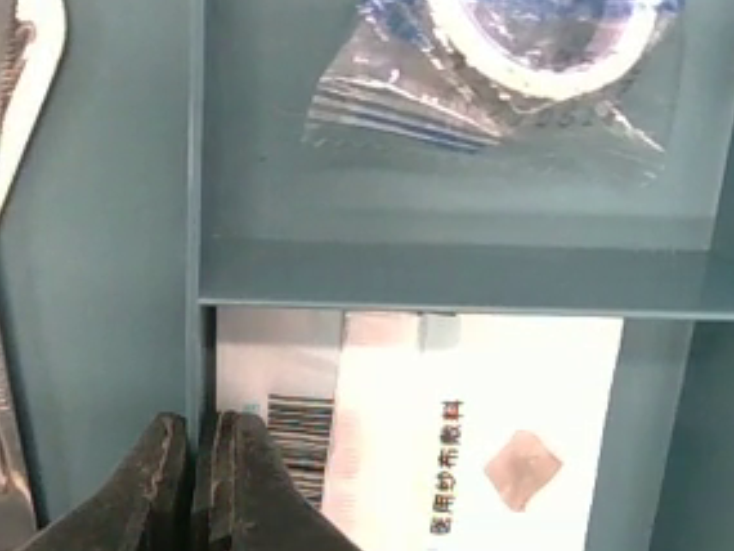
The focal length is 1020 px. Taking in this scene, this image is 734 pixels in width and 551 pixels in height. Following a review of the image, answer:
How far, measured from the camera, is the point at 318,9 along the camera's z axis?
0.415 ft

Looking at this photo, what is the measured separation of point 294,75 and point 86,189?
0.032 meters

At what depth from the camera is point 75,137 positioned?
133mm

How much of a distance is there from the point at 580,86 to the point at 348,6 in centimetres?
3.0

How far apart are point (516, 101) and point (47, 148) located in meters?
0.061

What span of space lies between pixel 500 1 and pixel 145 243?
0.183 feet

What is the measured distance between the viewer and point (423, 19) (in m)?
0.126

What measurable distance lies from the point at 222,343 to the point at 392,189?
0.032 meters

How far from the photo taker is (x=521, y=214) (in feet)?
0.448

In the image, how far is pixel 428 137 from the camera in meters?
0.132

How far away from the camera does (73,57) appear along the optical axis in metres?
0.130

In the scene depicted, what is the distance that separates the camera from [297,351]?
0.142 meters

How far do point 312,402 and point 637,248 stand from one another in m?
0.049

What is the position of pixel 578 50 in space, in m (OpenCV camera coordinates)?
(0.025, -0.027, 0.125)

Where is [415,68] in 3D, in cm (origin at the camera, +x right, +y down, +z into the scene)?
(0.6, -2.6, 12.8)

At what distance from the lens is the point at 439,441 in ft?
0.497

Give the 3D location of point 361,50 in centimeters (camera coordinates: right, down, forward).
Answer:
(-0.1, -2.8, 12.8)

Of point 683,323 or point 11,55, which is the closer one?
point 11,55

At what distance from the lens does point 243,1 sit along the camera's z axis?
0.126m

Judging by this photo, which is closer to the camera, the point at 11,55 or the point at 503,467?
the point at 11,55
